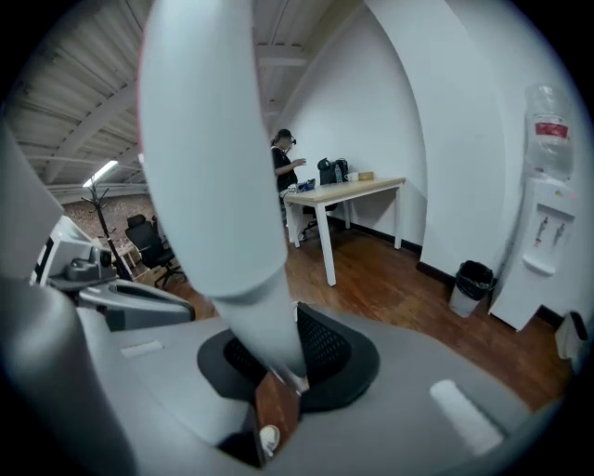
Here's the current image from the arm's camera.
### How much distance separates the camera from the surface at (346, 299)?
(A) 13.5 in
(B) 38.2 in
(C) 8.0 in
(D) 22.7 in
B

### Which has the larger distance to the camera, the surface at (254, 330) or the surface at (403, 154)?
(A) the surface at (403, 154)
(B) the surface at (254, 330)
A

### Need depth of the surface at (383, 284) from the camera.
(A) 38.8 in
(B) 80.2 in
A

### i need the depth for the surface at (297, 112)
(A) 58.7 in
(B) 91.1 in
(C) 37.8 in
B

### Measure how far the surface at (297, 112) and the surface at (403, 154) are from each other.
(A) 19.3 in
(B) 93.0 in
(C) 8.8 in
(D) 42.4 in
B

### For the surface at (325, 119) and the surface at (313, 162), which is farther from the camera?
(A) the surface at (313, 162)
(B) the surface at (325, 119)
A

### Work out how far the surface at (383, 284) is from the surface at (325, 119).
(A) 174.2 in
(B) 89.7 in
B

